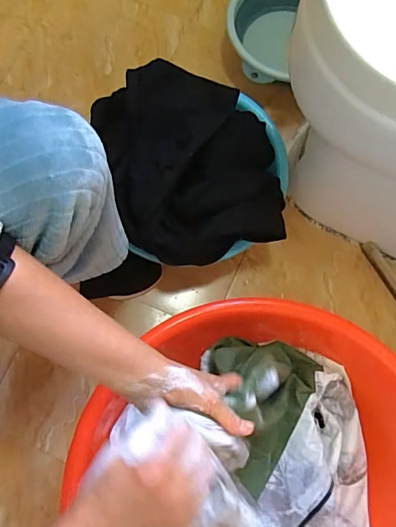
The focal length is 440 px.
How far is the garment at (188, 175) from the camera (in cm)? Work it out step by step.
Edge pixels: (167, 61), (167, 265)
Physical size ≈ 32.9 cm
Size in pixels = 265 - 61 = 204 px
Depth = focal length · physical size / size in pixels = 440 · 32.9 / 204 = 71.0 cm
